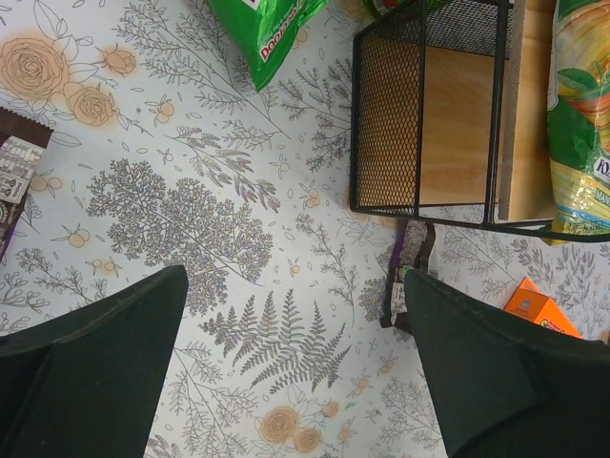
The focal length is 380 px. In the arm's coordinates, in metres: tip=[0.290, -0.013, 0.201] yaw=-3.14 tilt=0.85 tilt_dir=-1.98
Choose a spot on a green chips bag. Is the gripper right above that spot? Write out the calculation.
Green chips bag: pixel (263, 26)
Where the gripper would land: (205, 229)
Gap right in the picture ≈ 0.029 m
Gap up in the picture ≈ 0.144 m
Picture right, in the arm's axes = (cos(yaw), sin(yaw)) = (cos(-3.14), sin(-3.14)) = (-1.000, -0.002)
Picture up, in the arm's axes = (-sin(yaw), cos(yaw)) = (0.002, -1.000)
Move = gap right * picture right + gap up * picture up = 0.029 * (-1.000, -0.002) + 0.144 * (0.002, -1.000) = (-0.029, -0.144) m
New position = tip + move = (0.290, -0.013) + (-0.029, -0.144) = (0.261, -0.157) m
Length of the move = sqrt((-0.029)^2 + (-0.144)^2) = 0.147 m
Lined up (within 0.02 m)? 0.147 >= 0.02, so no
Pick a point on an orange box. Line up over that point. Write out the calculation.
Orange box: pixel (528, 304)
Where the gripper would land: (205, 229)
Gap right in the picture ≈ 0.377 m
Gap up in the picture ≈ -0.104 m
Picture right, in the arm's axes = (cos(yaw), sin(yaw)) = (cos(-3.14), sin(-3.14)) = (-1.000, -0.002)
Picture up, in the arm's axes = (-sin(yaw), cos(yaw)) = (0.002, -1.000)
Move = gap right * picture right + gap up * picture up = 0.377 * (-1.000, -0.002) + (-0.104) * (0.002, -1.000) = (-0.377, 0.103) m
New position = tip + move = (0.290, -0.013) + (-0.377, 0.103) = (-0.087, 0.090) m
Length of the move = sqrt((-0.377)^2 + 0.103^2) = 0.391 m
Lined up before moving (within 0.02 m)? 0.391 >= 0.02, so no
